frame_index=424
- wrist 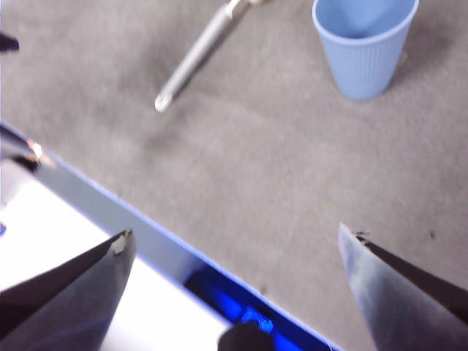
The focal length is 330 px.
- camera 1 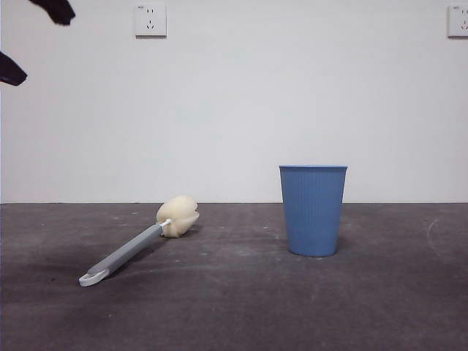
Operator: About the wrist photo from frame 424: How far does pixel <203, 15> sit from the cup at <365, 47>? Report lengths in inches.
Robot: 11.3
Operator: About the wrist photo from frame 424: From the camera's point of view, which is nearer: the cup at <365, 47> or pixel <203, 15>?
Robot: cup at <365, 47>
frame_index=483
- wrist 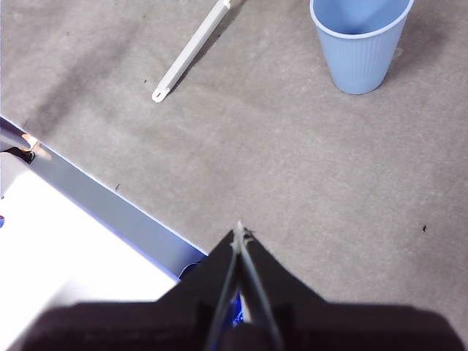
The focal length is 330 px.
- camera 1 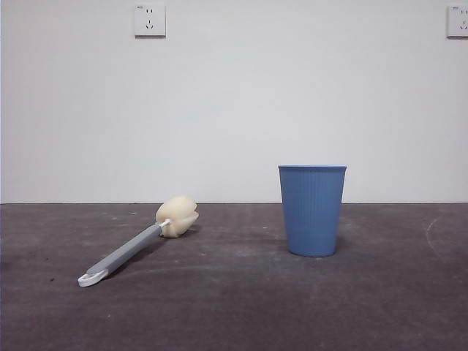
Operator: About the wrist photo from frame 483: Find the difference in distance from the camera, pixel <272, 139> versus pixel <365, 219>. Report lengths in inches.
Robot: 2.3
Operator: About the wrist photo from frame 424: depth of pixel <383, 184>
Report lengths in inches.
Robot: 12.8
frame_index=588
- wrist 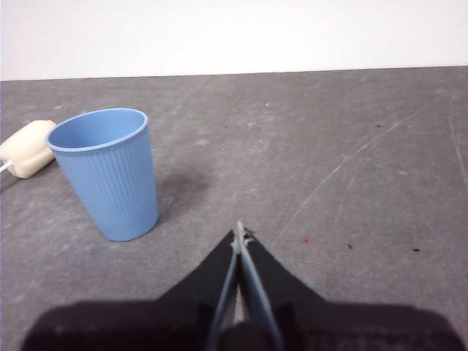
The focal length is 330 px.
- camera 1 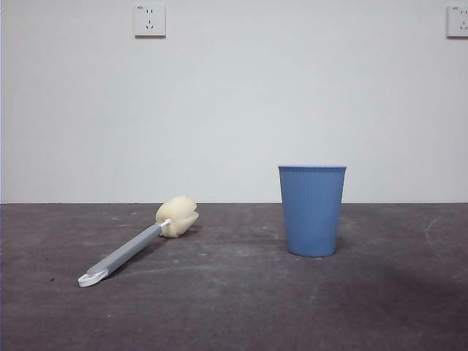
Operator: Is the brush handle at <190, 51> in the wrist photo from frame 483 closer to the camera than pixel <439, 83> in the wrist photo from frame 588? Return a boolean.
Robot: True
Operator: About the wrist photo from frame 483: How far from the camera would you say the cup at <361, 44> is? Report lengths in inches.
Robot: 11.1
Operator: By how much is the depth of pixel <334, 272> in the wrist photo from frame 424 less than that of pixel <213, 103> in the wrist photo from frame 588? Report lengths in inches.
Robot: 11.3
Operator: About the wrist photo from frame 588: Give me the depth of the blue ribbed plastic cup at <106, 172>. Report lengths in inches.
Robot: 10.6
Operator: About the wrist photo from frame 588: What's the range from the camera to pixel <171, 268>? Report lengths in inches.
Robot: 11.1
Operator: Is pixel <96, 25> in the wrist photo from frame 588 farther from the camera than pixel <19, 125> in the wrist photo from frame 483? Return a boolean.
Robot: True
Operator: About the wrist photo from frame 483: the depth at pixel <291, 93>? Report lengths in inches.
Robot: 15.4
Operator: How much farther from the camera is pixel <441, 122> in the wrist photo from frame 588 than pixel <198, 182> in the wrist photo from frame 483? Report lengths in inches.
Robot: 2.3
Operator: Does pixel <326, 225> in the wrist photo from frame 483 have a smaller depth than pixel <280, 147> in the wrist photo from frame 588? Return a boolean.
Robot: True
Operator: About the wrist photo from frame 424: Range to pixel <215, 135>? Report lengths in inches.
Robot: 16.0
